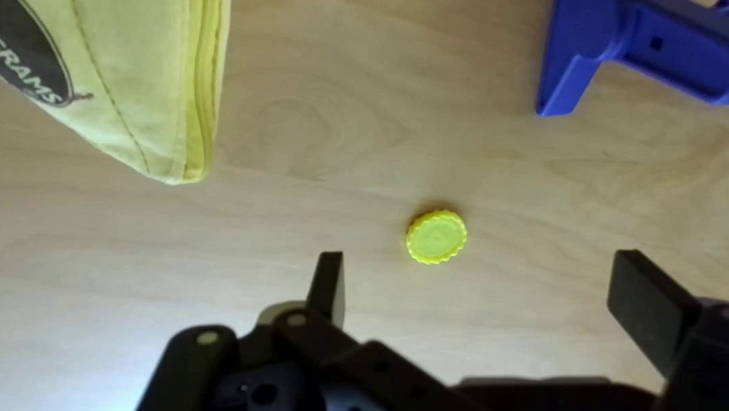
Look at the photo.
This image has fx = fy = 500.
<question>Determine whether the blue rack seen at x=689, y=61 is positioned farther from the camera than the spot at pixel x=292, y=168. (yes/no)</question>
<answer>No</answer>
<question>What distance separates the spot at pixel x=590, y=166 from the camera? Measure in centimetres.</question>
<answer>25.4 centimetres</answer>
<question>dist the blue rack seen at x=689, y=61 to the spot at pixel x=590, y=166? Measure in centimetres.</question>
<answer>11.3 centimetres</answer>
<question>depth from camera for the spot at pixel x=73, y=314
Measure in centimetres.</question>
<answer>24.1 centimetres</answer>
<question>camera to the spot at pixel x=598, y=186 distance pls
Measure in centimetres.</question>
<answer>26.3 centimetres</answer>
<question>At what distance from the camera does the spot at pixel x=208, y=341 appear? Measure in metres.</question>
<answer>0.105 metres</answer>
